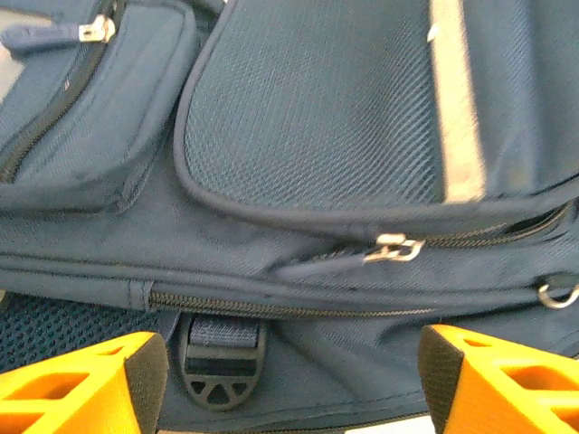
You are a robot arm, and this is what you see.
To measure how far the dark zipper @ (29, 136) is from the gripper, holding the tape's zero end at the dark zipper @ (29, 136), which way would the tape run as seen from the camera, right or left?
right

If the left half of the photo were blacked out, could you still see the dark zipper @ (29, 136)?
no

